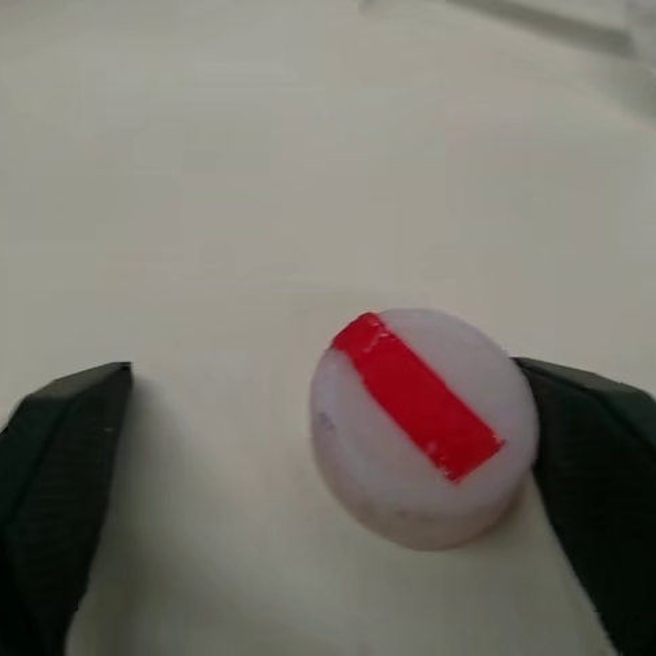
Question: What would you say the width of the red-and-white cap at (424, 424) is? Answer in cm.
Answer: I'd say 3.5 centimetres.

